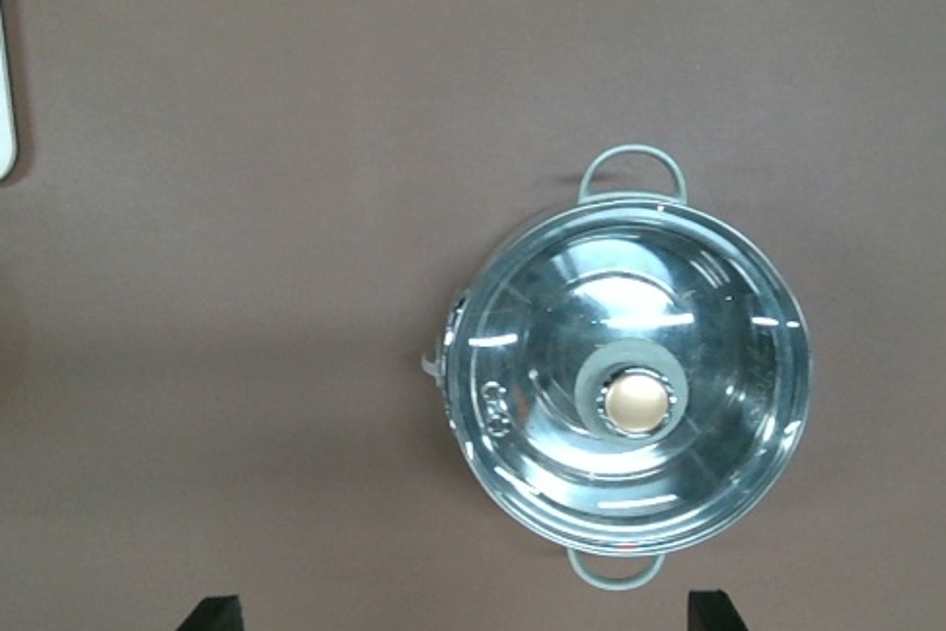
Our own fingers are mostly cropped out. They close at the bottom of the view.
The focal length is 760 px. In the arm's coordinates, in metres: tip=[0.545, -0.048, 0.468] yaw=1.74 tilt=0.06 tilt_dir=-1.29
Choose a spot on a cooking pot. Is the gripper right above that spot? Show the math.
Cooking pot: at (621, 363)
Where the gripper would land: (527, 342)
Error right in the picture: about 0.061 m
Error up in the picture: about 0.004 m
Picture right, in the arm's axes = (cos(yaw), sin(yaw)) = (cos(1.74), sin(1.74)) = (-0.168, 0.986)
Picture up, in the arm's axes = (-sin(yaw), cos(yaw)) = (-0.986, -0.168)
Move = error right * picture right + error up * picture up = 0.061 * (-0.168, 0.986) + 0.004 * (-0.986, -0.168) = (-0.014, 0.059) m
Goal = tip + move = (0.545, -0.048) + (-0.014, 0.059) = (0.531, 0.011) m
Length of the move = sqrt((-0.014)^2 + 0.059^2) = 0.061 m
Lined up (within 0.02 m)? 0.061 >= 0.02, so no
